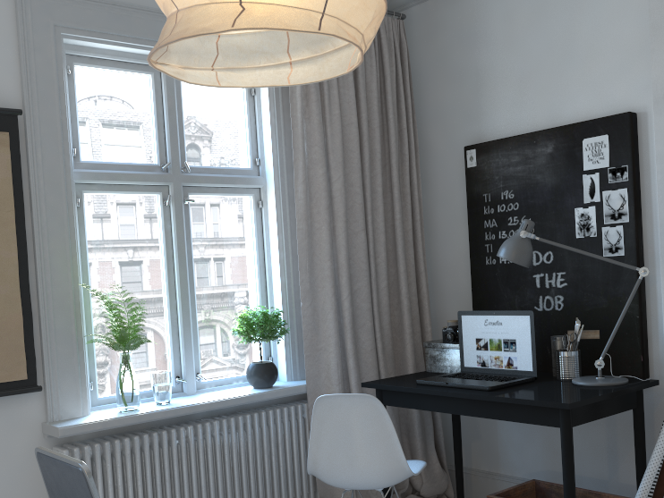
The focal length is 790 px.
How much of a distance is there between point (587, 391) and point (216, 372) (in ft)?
5.84

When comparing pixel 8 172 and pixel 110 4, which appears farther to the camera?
pixel 110 4

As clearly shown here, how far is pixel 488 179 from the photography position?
13.3ft

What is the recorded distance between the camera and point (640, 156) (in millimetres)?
3468

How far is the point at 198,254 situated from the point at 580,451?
81.6 inches

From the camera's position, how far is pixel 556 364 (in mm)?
3464

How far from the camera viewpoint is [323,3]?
102cm

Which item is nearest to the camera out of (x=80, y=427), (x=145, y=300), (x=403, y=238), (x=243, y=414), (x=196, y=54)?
(x=196, y=54)

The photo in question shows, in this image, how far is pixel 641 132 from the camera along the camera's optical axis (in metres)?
3.46

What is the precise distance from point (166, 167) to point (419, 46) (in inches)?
64.6

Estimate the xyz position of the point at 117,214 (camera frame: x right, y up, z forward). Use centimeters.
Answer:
(-97, 16, 364)

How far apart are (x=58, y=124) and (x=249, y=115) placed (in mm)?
1049

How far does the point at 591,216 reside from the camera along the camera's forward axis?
3595 millimetres

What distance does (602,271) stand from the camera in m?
3.55

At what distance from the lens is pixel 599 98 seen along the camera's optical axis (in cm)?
362

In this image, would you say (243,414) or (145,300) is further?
(243,414)

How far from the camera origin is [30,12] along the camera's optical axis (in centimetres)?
332

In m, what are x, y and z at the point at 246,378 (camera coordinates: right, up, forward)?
(-0.43, -0.66, 3.99)

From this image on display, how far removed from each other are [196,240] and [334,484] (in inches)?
55.3

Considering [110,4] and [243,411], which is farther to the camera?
[243,411]

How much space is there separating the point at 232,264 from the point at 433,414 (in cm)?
136

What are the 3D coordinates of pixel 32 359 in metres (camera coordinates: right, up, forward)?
(-1.20, -0.45, 3.20)

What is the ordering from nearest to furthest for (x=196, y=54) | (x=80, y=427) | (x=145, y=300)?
(x=196, y=54) < (x=80, y=427) < (x=145, y=300)
